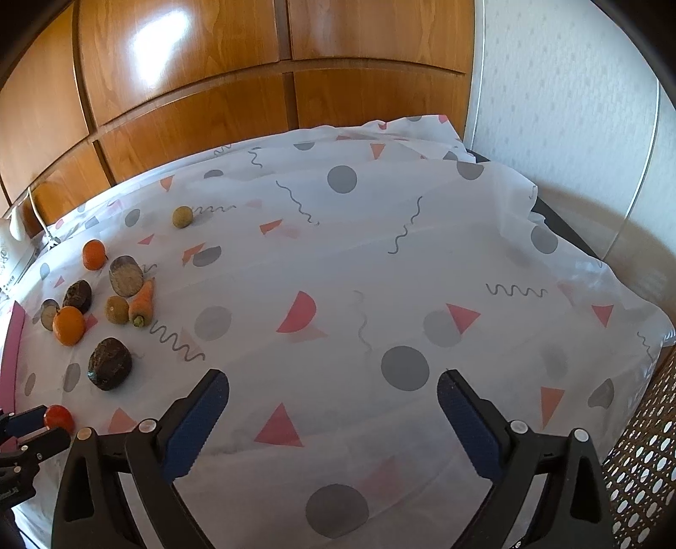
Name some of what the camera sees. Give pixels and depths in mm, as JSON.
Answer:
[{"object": "white tablecloth", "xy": [359, 262], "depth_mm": 210}]

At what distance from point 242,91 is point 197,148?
13.2 cm

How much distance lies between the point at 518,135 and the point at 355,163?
1.253 ft

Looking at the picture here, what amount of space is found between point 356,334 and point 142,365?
162 millimetres

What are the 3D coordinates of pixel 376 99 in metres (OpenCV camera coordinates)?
(0.084, -0.370, 0.385)

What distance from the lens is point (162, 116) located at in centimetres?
30.2

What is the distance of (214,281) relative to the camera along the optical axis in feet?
0.672

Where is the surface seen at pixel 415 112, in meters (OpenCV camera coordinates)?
(0.170, -0.371, 0.412)

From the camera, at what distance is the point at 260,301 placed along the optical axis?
7.42 inches

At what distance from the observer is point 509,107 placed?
0.318 metres

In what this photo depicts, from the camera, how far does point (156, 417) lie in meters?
0.126

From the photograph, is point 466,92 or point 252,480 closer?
point 252,480

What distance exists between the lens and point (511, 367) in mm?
141

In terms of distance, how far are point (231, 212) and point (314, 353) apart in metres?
0.210

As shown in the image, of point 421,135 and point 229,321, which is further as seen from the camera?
point 421,135

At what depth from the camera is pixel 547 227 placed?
0.831 ft

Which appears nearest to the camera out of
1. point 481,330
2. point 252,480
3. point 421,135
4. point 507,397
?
point 252,480

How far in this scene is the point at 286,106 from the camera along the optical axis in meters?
0.366
